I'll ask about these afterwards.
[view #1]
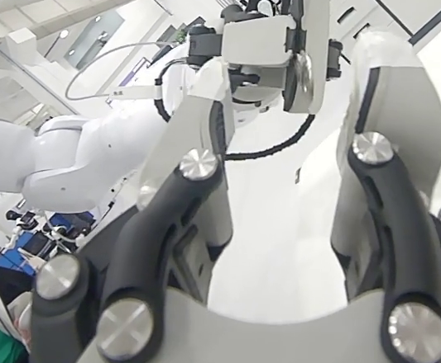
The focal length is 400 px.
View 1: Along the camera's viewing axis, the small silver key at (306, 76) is 21.9 centimetres out.
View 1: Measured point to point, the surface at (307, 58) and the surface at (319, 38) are 1.4 centimetres apart.
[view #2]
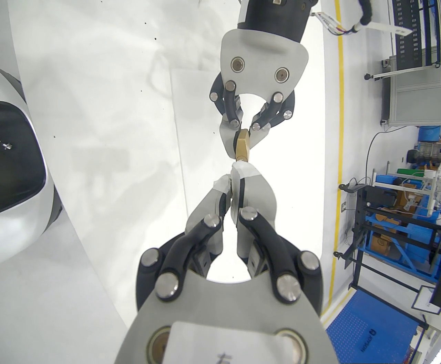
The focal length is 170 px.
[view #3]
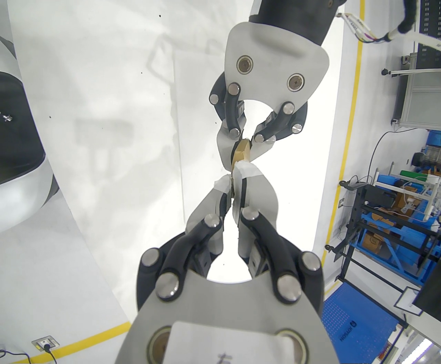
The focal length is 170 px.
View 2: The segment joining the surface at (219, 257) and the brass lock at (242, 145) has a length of 27.5 centimetres.
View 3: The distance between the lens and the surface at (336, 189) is 195.5 centimetres.
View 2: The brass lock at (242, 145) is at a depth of 16.5 centimetres.
